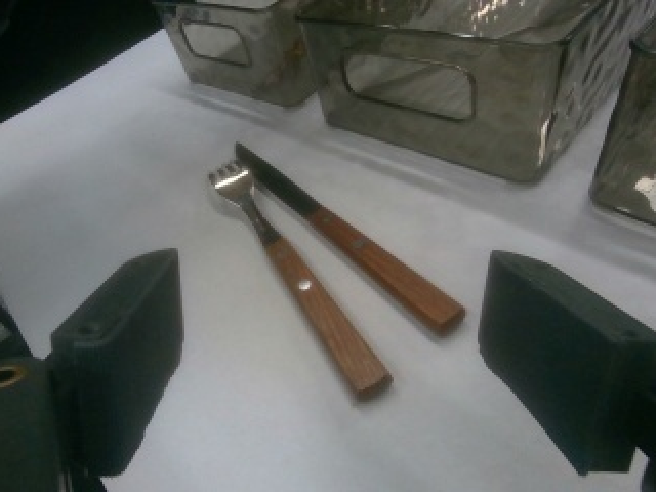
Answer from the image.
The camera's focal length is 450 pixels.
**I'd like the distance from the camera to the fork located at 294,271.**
~22.3 centimeters.

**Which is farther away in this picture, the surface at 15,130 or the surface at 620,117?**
The surface at 15,130.

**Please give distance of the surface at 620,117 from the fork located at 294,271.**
~15.2 centimeters.

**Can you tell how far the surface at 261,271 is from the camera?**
~23.9 centimeters.

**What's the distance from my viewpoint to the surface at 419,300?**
~19.8 centimeters.

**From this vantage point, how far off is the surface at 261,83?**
~34.2 centimeters.

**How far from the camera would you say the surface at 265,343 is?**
~20.9 centimeters.

